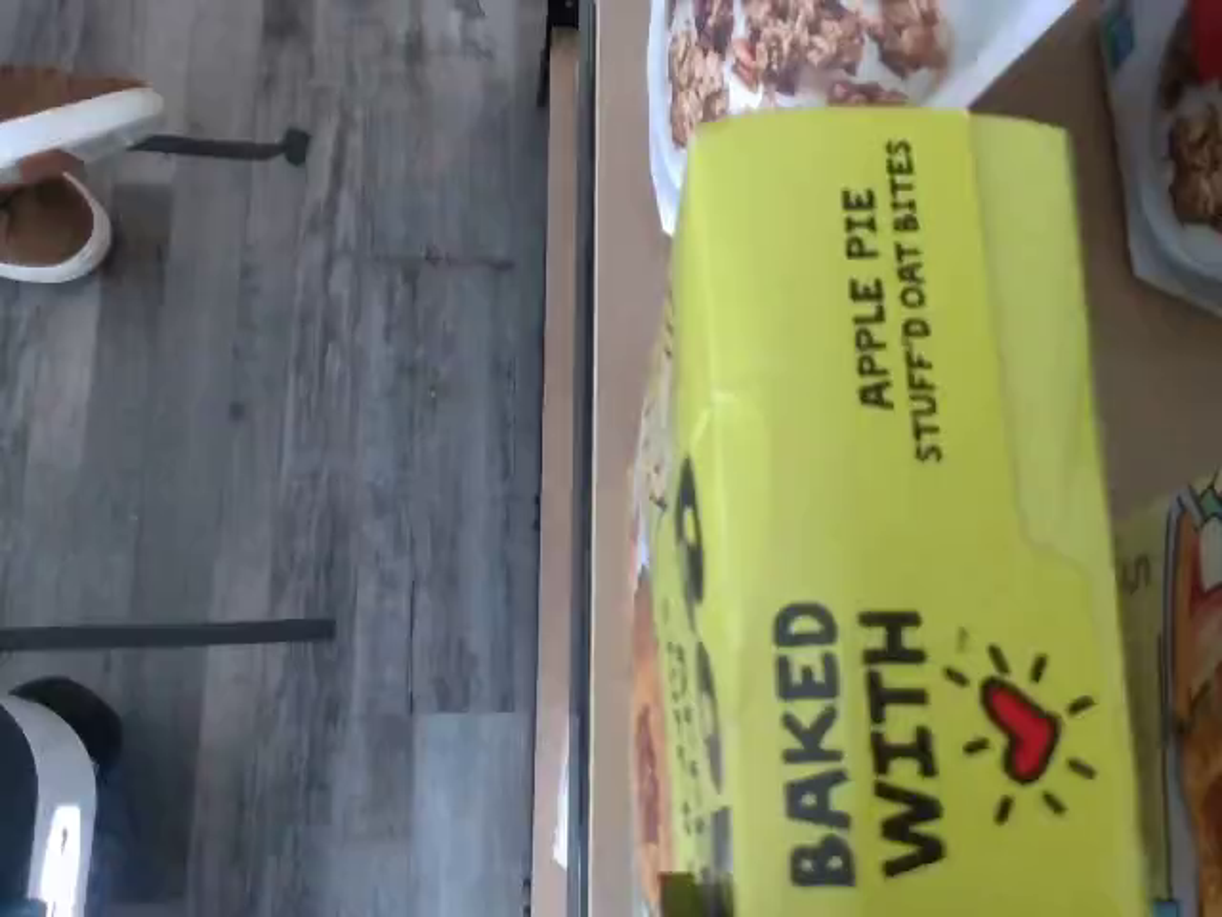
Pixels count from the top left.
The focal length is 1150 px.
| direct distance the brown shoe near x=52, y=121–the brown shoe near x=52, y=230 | 13 centimeters |
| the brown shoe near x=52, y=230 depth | 102 centimeters |
